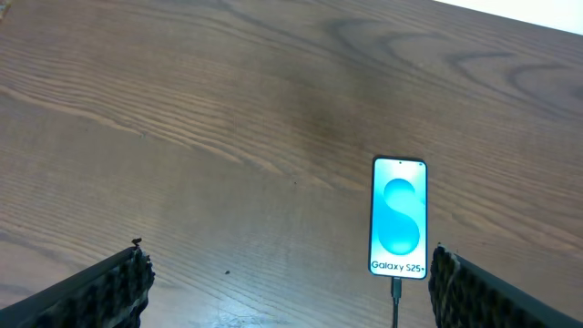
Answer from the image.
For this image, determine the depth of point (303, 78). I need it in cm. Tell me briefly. Point (303, 78) has a depth from the camera of 45.5 centimeters.
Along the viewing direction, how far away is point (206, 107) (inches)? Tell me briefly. The camera is separated from point (206, 107) by 17.5 inches.
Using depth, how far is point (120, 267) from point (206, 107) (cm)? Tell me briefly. Point (120, 267) and point (206, 107) sit about 39.1 centimeters from each other.
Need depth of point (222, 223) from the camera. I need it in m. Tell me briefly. Point (222, 223) sits 0.404 meters from the camera.
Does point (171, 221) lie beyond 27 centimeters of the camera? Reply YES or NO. YES
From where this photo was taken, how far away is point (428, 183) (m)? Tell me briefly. The camera sees point (428, 183) at a depth of 0.416 meters.
